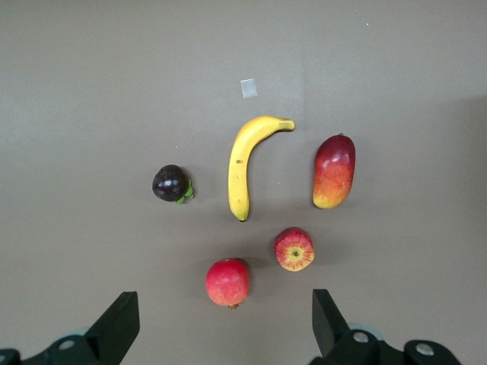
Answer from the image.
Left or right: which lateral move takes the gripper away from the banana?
left
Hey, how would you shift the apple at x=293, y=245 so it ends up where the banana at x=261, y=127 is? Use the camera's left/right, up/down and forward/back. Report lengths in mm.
left 51 / up 190 / forward 2
